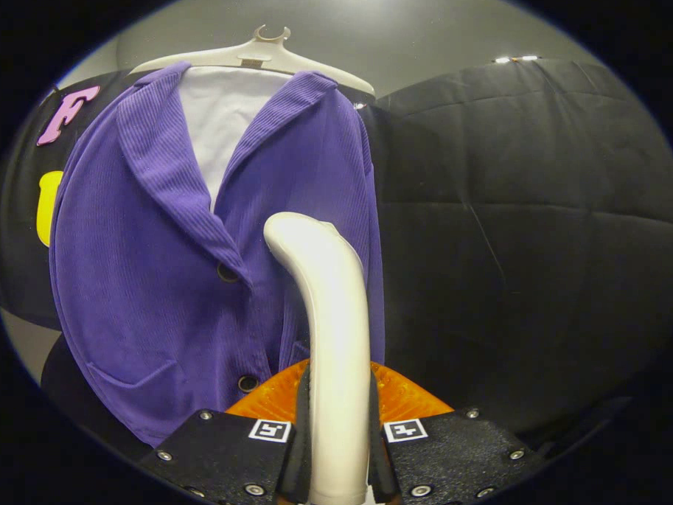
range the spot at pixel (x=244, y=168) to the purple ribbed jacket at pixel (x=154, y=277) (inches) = 5.2
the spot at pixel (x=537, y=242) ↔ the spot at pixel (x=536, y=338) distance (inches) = 9.6
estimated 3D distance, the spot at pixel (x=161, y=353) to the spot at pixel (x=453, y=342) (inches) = 24.4
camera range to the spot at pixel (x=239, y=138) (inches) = 7.8
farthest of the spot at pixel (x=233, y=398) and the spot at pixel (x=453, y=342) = spot at pixel (x=453, y=342)
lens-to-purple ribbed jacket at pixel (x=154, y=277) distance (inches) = 6.2
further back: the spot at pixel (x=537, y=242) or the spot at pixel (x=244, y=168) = spot at pixel (x=537, y=242)
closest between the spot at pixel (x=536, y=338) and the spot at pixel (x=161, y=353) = spot at pixel (x=161, y=353)
